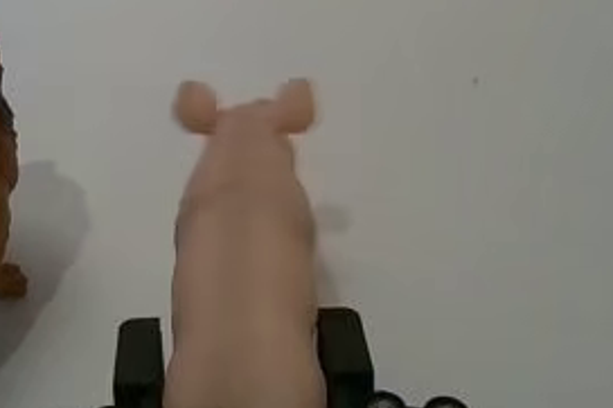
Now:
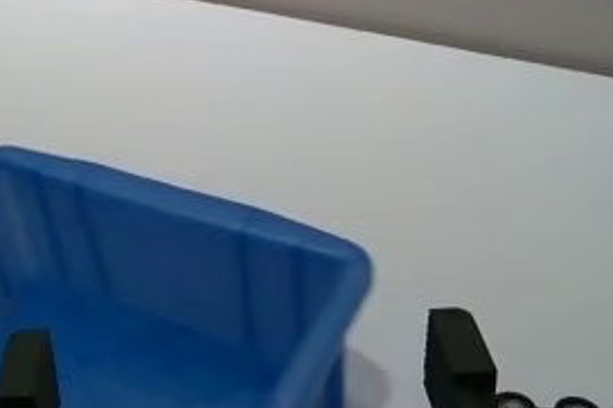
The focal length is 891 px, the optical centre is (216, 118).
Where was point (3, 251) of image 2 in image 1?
out of view
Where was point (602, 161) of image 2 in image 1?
out of view
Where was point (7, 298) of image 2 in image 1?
out of view
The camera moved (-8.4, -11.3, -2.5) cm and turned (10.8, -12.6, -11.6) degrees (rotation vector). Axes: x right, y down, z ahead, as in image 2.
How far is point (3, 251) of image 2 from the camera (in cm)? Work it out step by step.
In image 1: out of view, so can't triangulate
Depth ≈ 39.1 cm
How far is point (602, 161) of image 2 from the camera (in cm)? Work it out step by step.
In image 1: out of view, so can't triangulate
Depth ≈ 43.6 cm
